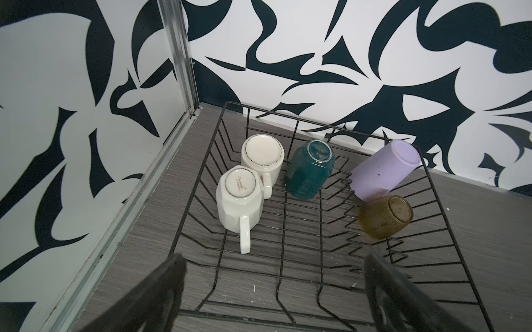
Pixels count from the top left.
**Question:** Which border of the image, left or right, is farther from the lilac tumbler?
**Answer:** left

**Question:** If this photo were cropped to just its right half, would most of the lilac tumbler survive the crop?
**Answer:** yes

